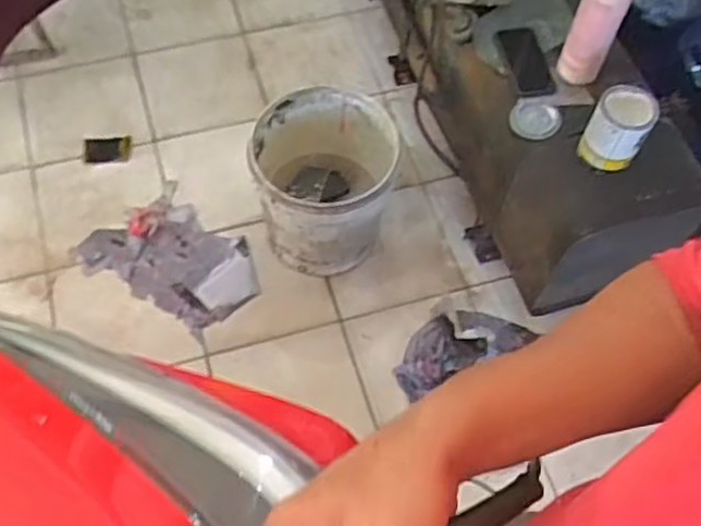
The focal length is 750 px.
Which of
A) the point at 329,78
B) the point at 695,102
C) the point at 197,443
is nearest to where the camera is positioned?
the point at 197,443

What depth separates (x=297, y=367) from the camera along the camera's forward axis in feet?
5.14

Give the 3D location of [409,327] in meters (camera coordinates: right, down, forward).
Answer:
(0.128, 0.139, 1.611)

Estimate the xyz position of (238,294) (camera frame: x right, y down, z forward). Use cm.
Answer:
(-24.2, 6.9, 161.1)

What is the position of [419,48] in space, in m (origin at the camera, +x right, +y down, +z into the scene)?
(0.161, -0.501, 1.773)

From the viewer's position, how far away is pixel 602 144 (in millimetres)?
1310

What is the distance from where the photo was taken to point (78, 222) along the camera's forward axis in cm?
167.4

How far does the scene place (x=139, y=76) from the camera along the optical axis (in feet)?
6.16

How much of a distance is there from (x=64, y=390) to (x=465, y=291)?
1.20 m

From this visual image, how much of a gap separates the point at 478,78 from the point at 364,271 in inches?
18.57

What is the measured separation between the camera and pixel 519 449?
0.40m

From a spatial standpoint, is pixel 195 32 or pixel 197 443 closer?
pixel 197 443

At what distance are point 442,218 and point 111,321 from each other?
0.80 metres

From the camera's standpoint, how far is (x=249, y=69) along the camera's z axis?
6.379 ft

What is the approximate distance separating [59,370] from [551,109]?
113.7 cm

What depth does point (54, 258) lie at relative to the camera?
165.0 cm

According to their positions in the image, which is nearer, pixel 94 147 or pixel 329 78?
pixel 94 147

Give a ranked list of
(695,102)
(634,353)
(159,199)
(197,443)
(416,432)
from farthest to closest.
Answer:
(159,199) → (695,102) → (197,443) → (634,353) → (416,432)

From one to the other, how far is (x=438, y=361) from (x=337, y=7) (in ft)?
3.55

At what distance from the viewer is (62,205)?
1.69m

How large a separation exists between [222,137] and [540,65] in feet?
2.59

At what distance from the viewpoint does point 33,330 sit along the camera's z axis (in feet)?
2.10

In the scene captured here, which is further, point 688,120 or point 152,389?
point 688,120
